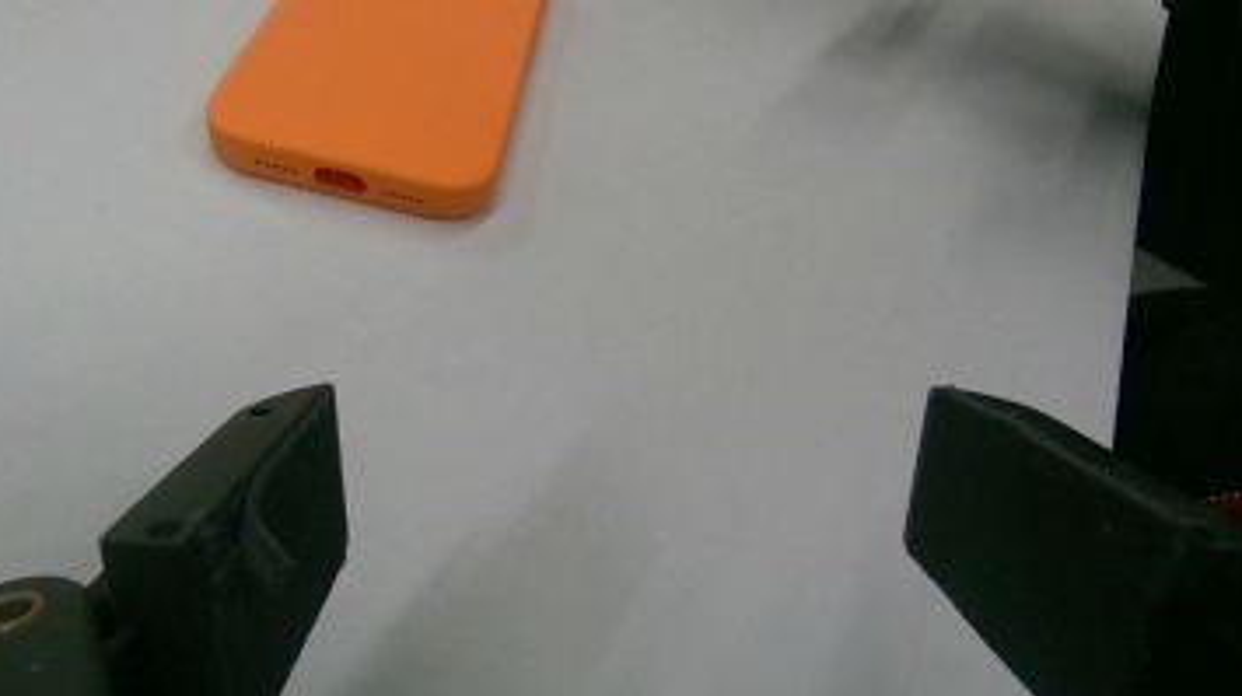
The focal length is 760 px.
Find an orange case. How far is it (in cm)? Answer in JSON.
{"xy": [365, 96], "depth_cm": 20.2}
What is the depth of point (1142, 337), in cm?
27.9
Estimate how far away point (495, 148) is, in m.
0.20
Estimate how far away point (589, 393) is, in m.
0.17
